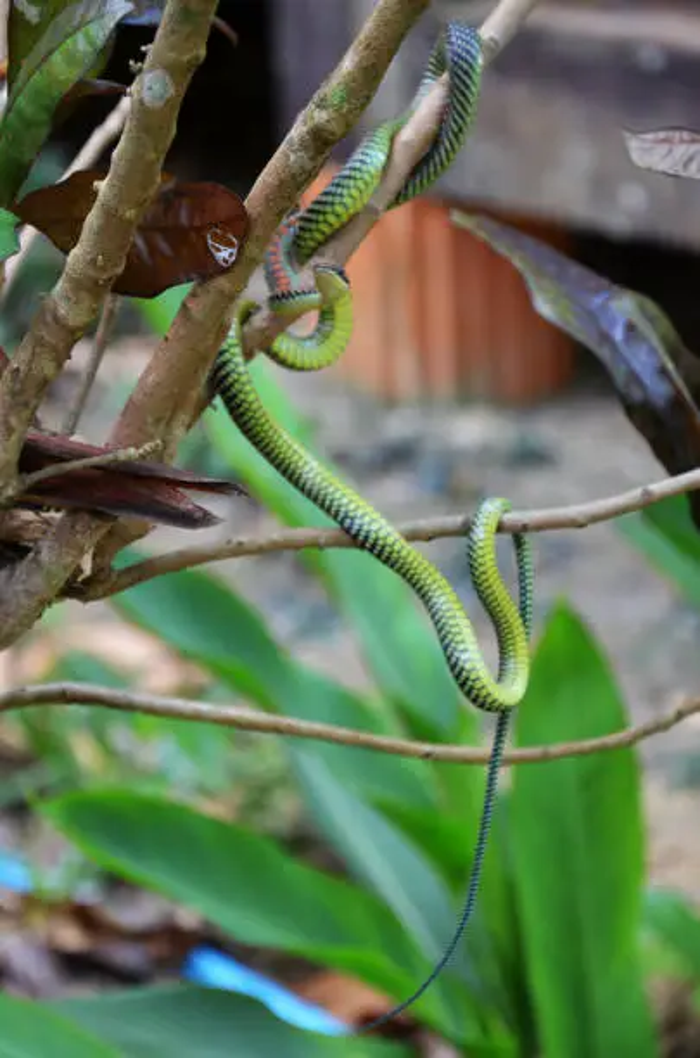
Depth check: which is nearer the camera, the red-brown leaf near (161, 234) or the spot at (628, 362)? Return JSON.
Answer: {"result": "red-brown leaf near (161, 234)"}
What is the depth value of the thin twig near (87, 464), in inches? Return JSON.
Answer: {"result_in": 28.1}
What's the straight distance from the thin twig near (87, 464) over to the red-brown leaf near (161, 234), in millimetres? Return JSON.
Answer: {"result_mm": 82}
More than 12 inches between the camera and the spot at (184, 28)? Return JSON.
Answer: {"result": true}
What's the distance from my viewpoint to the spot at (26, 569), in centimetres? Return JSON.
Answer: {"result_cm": 75.0}
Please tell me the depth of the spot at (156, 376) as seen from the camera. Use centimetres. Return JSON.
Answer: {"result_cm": 73.8}
